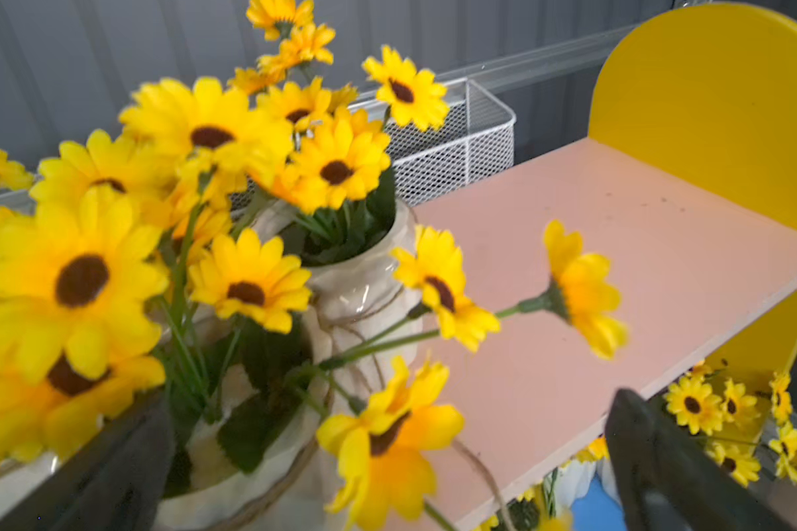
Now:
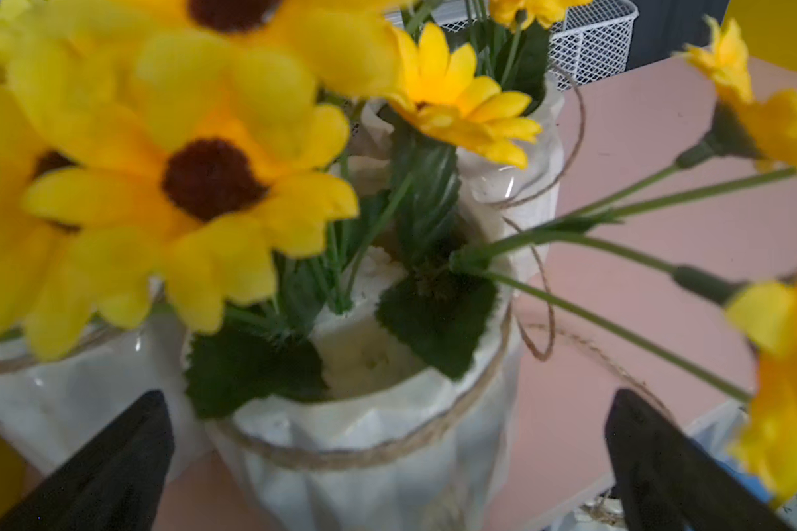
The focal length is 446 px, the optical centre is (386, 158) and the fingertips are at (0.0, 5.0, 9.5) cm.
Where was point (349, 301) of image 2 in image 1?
[219, 413]
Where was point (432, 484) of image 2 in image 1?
out of view
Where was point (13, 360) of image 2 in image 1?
out of view
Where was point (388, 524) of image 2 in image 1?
out of view
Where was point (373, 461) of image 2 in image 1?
out of view
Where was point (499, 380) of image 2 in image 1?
[308, 471]
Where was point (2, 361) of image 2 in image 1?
out of view
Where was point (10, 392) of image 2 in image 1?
out of view
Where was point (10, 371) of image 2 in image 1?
out of view
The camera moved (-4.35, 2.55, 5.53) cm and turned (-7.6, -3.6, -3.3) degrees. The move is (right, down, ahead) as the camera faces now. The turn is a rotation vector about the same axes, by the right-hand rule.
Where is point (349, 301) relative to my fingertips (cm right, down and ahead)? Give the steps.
Same point in image 1: (219, 413)
Lens distortion: small
With the camera's turn undone = (219, 413) rotated by (7.6, 3.6, 3.3) degrees = (248, 327)
Parallax in x = 248 - 349 = -101 px
Pixels from centre = 248 - 386 = -138 px
Depth = (focal length * move right - pixels from centre * move ahead) / parallax = (446 * (-4.35) - (-138) * 5.53) / (-101) = (-1940.1 - (-763.14)) / (-101) = -1176.96 / (-101) = 11.7 cm
Right of the camera: about -1.0 cm
Down from the camera: about 3.5 cm
Offset = (right, down, depth) - fingertips = (-1.0, 3.5, 11.7) - (0.0, 5.0, 9.5) = (-1.0, -1.5, 2.2) cm
Is that point where the fingertips would close? no
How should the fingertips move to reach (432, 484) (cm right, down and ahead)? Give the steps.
Same point in image 1: out of view, so can't triangulate
Depth: about 9.8 cm
Right of the camera: about 1.0 cm
Down from the camera: about 6.7 cm
Offset = (right, down, depth) - fingertips = (1.0, 6.7, 9.8) - (0.0, 5.0, 9.5) = (1.0, 1.7, 0.3) cm
Is that point where the fingertips would close? maybe
